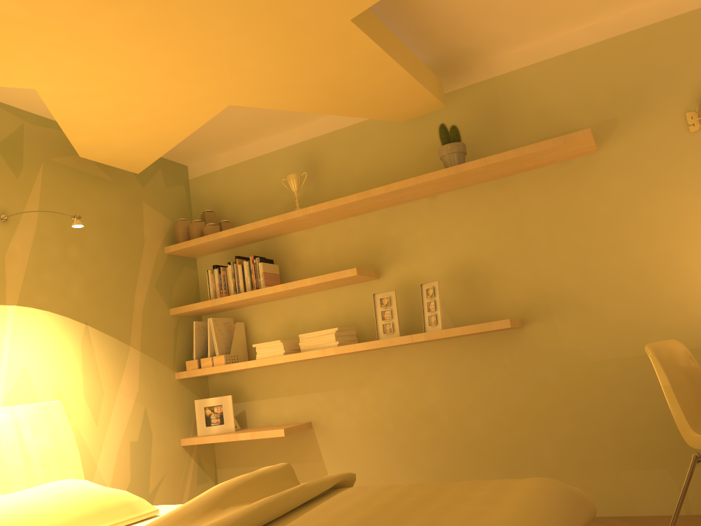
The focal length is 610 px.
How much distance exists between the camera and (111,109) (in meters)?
2.77

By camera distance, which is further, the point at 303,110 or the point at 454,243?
the point at 454,243

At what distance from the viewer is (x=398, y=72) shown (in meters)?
2.81

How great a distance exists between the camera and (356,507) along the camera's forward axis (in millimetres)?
1881

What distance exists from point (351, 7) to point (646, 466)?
2.40 meters

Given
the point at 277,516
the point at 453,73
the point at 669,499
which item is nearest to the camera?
the point at 277,516

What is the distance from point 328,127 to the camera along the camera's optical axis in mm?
3774

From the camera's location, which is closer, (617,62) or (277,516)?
(277,516)

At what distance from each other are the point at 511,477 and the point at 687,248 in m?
1.40

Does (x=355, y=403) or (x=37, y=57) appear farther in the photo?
(x=355, y=403)

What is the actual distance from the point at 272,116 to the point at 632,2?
6.60 ft

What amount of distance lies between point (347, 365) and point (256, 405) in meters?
0.70

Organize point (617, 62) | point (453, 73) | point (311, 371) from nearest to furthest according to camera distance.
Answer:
point (617, 62), point (453, 73), point (311, 371)

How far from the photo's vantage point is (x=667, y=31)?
2.95m

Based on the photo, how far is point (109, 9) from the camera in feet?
6.79

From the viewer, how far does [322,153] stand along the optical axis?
3.78m

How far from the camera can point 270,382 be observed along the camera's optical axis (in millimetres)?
3793

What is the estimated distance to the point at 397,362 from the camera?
342 centimetres

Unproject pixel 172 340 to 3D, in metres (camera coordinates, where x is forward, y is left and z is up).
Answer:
(3.80, 1.11, -0.49)

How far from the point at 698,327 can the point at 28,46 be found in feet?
9.92

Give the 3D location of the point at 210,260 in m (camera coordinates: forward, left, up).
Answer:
(4.10, 0.95, 0.02)

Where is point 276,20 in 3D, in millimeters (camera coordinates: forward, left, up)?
(2270, 278, 905)

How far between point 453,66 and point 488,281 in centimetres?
120
